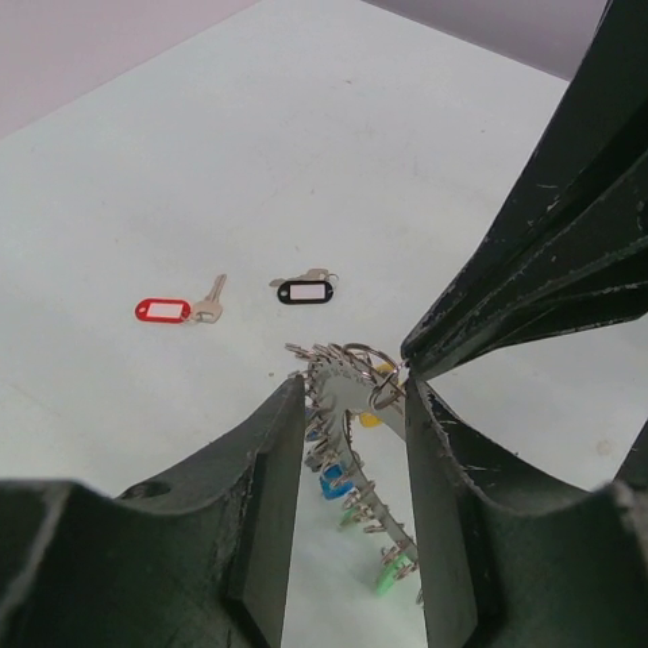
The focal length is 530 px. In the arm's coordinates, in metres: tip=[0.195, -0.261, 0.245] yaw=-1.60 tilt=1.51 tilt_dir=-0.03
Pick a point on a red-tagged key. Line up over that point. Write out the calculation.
Red-tagged key: at (168, 311)
Spot straight below the gripper: (361, 567)
Error right in the picture ~ -0.164 m
Error up in the picture ~ 0.202 m
Picture right, in the arm's axes = (cos(yaw), sin(yaw)) = (cos(-1.60), sin(-1.60)) = (-0.029, -1.000)
Picture up, in the arm's axes = (-sin(yaw), cos(yaw)) = (1.000, -0.029)
Move = error right * picture right + error up * picture up = -0.164 * (-0.029, -1.000) + 0.202 * (1.000, -0.029) = (0.207, 0.158) m
New position = tip + move = (0.195, -0.261) + (0.207, 0.158) = (0.402, -0.103) m
Distance to move = sqrt(0.207**2 + 0.158**2) = 0.260 m
Lined up before the move (within 0.02 m)? 0.260 >= 0.02, so no
